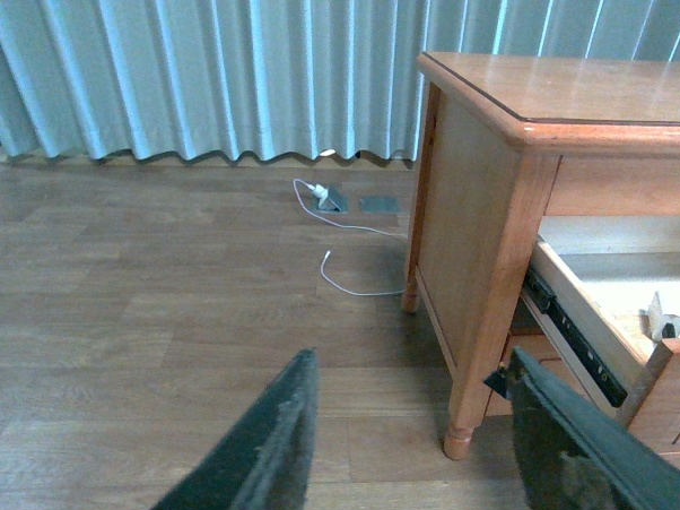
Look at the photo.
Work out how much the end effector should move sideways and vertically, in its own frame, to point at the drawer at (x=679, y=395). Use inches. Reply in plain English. To center the drawer at (x=679, y=395) on the tool axis, the gripper moves 8.2 inches to the right and 6.2 inches down.
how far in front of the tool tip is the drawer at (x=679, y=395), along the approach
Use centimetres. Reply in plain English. The approach-axis offset between the TCP and the drawer at (x=679, y=395) is 14.7 centimetres.
